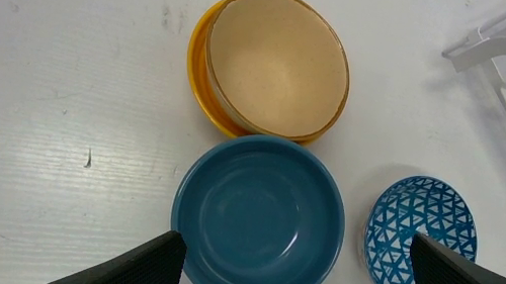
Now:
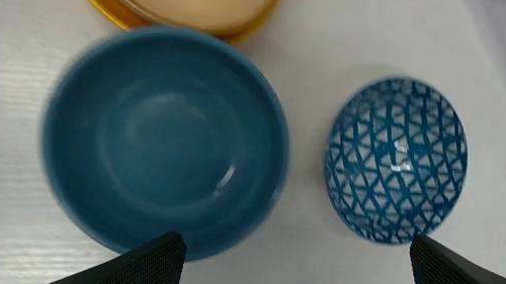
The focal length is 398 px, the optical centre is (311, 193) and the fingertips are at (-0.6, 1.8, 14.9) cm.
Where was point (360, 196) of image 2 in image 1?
[387, 271]
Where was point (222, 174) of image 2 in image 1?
[285, 246]
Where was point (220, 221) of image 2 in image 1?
[283, 283]
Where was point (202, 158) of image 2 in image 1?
[271, 232]
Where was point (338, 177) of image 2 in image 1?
[370, 254]
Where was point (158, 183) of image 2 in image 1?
[236, 249]
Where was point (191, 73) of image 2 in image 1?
[272, 167]
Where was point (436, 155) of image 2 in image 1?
[450, 238]
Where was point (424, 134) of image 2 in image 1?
[440, 221]
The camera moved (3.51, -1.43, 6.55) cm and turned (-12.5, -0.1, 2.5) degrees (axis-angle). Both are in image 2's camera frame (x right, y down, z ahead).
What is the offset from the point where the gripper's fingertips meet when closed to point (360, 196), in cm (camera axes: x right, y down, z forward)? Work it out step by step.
Match in image 1: (387, 271)
Lens distortion: small
With the camera's turn undone = (387, 271) rotated by (12.5, 0.1, -2.5) degrees = (388, 180)
Shift in x = 388 − 360 = 28 px
Pixels from centre = 388 − 311 = 77 px
Depth = (focal length × move right − pixels from centre × move ahead) ÷ shift = (398 × 3.51 − 77 × 6.55) ÷ 28 = (1396.98 − 504.35) ÷ 28 = 892.63 ÷ 28 = 31.9 cm
Right of the camera = (x − centre x) × depth ÷ focal length = (360 − 311) × 31.9 ÷ 398 = 3.9 cm
Down from the camera = (y − centre y) × depth ÷ focal length = (196 − 193) × 31.9 ÷ 398 = 0.2 cm
From the fingertips = (right, down, depth) − fingertips = (3.9, 0.2, 31.9) − (-0.6, 1.8, 14.9) = (4.5, -1.6, 17.0) cm
Between the fingers? no
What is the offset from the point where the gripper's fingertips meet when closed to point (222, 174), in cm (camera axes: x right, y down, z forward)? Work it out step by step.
Match in image 1: (285, 246)
Lens distortion: small
With the camera's turn undone = (285, 246) rotated by (12.5, 0.1, -2.5) degrees = (286, 160)
Shift in x = 286 − 222 = 64 px
Pixels from centre = 286 − 311 = -25 px
Depth = (focal length × move right − pixels from centre × move ahead) ÷ shift = (398 × 3.51 − (-25) × 6.55) ÷ 64 = (1396.98 − (-163.75)) ÷ 64 = 1560.73 ÷ 64 = 24.4 cm
Right of the camera = (x − centre x) × depth ÷ focal length = (222 − 311) × 24.4 ÷ 398 = -5.5 cm
Down from the camera = (y − centre y) × depth ÷ focal length = (174 − 193) × 24.4 ÷ 398 = -1.2 cm
From the fingertips = (right, down, depth) − fingertips = (-5.5, -1.2, 24.4) − (-0.6, 1.8, 14.9) = (-4.9, -3.0, 9.5) cm
Between the fingers? no
